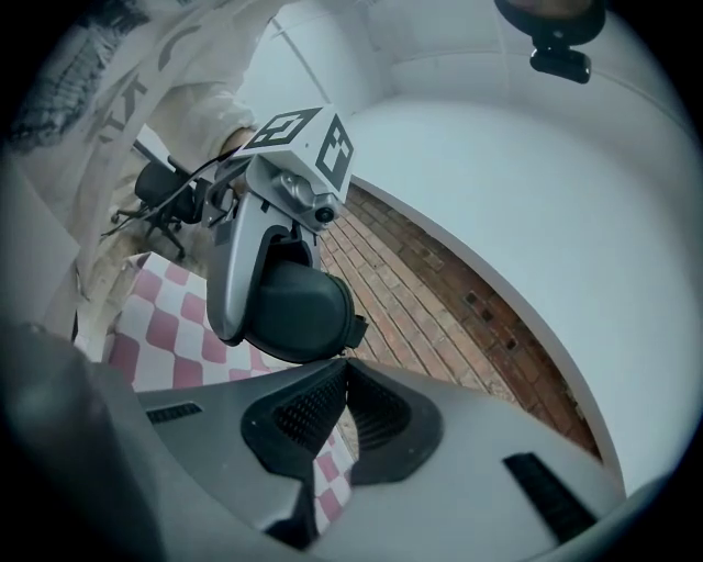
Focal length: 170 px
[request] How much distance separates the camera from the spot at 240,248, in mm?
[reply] 108mm.
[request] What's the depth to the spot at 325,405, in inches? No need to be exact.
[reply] 3in.
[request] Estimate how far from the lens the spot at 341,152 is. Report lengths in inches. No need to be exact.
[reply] 5in.
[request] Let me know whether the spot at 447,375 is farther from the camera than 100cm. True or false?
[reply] False.
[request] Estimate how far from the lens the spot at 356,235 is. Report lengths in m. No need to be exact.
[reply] 0.83m.
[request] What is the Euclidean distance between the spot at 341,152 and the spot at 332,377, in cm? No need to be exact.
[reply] 19cm.
